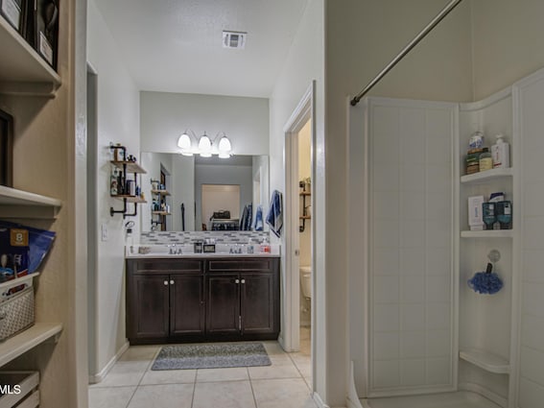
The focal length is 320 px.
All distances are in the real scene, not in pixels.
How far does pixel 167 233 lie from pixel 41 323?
2773 millimetres

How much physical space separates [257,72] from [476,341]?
116 inches

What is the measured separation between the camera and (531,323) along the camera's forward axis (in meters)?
1.75

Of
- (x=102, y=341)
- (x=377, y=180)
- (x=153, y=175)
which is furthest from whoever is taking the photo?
(x=153, y=175)

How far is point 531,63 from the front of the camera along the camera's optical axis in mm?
1818

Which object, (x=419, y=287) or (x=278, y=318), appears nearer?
(x=419, y=287)

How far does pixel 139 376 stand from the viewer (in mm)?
2482

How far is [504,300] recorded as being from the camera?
196cm

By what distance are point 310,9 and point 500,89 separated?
134 centimetres

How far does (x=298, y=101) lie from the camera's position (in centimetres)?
262

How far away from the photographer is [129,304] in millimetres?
3099

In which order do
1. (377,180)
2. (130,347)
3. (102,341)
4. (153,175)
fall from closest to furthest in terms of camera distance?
1. (377,180)
2. (102,341)
3. (130,347)
4. (153,175)

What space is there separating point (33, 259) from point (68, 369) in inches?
14.7

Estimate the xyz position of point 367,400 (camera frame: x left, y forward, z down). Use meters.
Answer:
(-0.57, 1.96, 1.18)

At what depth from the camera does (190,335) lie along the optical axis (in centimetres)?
316

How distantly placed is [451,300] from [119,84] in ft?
10.6

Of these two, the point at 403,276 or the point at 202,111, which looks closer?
the point at 403,276

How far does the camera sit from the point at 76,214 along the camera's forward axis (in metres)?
1.05

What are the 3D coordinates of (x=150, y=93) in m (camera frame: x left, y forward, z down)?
(1.45, 3.78, -1.31)

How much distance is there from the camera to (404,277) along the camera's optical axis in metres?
2.08

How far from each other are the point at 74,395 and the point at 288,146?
8.36ft

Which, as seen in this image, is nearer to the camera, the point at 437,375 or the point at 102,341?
the point at 437,375

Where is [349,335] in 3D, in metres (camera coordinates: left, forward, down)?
(-0.47, 1.98, 0.80)
